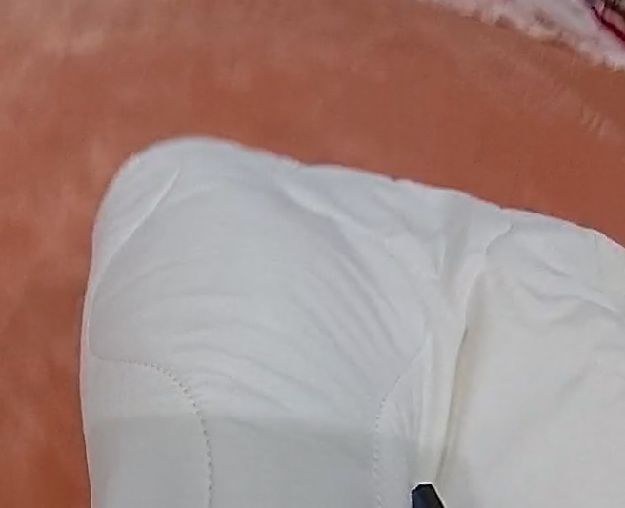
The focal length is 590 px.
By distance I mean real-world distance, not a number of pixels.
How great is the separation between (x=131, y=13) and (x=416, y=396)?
30.59 inches

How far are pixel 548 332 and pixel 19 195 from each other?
0.373m

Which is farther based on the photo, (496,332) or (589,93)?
(589,93)

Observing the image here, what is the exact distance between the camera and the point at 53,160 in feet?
1.440

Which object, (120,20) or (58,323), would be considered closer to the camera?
(58,323)

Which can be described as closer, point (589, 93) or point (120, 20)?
point (120, 20)

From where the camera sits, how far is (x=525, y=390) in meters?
0.141

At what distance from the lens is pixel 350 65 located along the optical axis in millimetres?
742

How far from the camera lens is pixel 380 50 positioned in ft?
2.721

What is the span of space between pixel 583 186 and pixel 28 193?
0.586 m

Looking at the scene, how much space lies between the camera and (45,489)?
9.25 inches

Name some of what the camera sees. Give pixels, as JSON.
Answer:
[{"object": "cream quilted garment", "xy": [320, 352]}]

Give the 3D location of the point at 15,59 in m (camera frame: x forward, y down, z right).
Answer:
(0.578, -0.232, -0.325)

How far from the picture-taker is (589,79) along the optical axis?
1.129 meters

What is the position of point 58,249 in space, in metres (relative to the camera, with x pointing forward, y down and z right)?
(0.363, -0.007, -0.166)

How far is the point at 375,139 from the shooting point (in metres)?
0.582

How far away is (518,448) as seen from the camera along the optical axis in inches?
5.00

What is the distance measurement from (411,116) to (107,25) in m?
0.407
